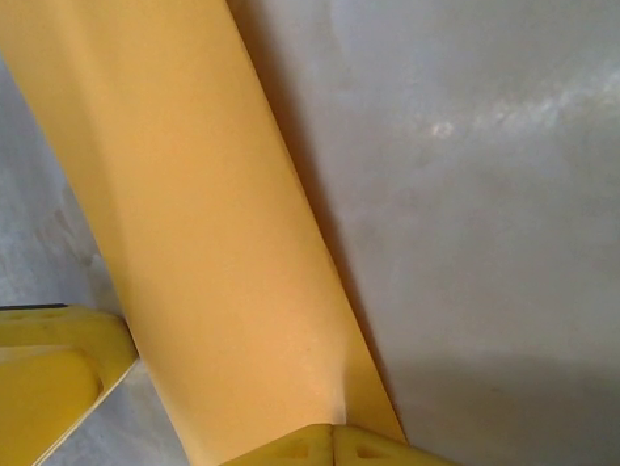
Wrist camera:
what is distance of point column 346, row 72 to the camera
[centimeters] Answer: Maybe 6.5 cm.
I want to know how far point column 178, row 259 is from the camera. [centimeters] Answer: 11.2 cm from the camera.
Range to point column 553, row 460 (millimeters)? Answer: About 59 mm from the camera.
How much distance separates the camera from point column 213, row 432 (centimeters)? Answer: Maybe 13.1 cm.
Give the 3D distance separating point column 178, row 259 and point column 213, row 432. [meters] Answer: Roughly 0.049 m.
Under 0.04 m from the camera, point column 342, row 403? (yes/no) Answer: No.
